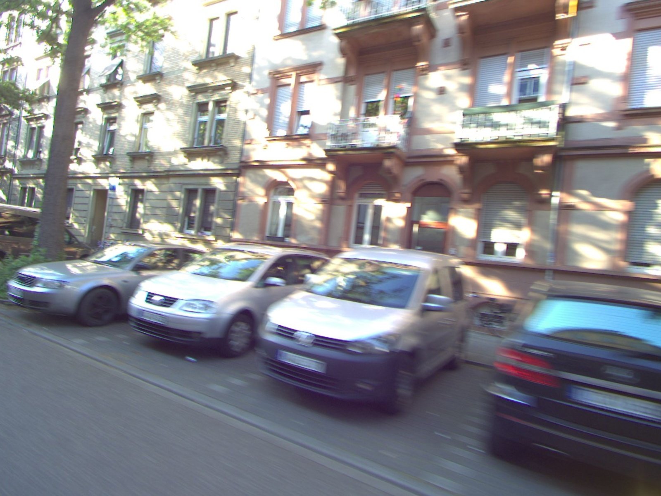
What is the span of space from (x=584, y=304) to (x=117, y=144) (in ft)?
68.9

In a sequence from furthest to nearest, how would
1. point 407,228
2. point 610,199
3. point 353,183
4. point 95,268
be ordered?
point 353,183, point 407,228, point 610,199, point 95,268

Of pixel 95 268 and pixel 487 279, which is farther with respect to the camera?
pixel 487 279

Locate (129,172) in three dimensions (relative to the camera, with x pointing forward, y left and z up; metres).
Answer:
(18.78, 9.41, 3.38)

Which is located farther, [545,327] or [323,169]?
[323,169]

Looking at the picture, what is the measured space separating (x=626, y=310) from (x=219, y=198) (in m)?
14.3

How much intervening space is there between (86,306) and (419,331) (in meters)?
5.07

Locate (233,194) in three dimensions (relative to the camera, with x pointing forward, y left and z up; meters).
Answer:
(15.36, 3.69, 1.92)

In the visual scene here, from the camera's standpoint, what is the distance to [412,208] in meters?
12.3

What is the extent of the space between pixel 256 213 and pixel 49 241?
23.5ft

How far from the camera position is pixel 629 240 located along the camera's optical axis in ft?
31.2

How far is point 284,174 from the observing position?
14.2m

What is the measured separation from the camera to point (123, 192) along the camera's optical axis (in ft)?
61.9

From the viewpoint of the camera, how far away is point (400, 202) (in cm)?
1224

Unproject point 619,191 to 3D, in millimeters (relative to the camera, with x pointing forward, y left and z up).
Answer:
(9580, -6585, 1233)

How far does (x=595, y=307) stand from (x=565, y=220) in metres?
7.66

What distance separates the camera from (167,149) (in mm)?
17604

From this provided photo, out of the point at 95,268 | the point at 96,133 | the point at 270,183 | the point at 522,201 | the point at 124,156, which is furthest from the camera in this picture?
the point at 96,133

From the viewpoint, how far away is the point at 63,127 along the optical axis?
8367 millimetres

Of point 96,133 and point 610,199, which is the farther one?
point 96,133

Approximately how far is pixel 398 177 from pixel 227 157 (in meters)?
7.13

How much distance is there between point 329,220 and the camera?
1330 cm

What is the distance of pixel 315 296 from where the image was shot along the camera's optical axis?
199 inches
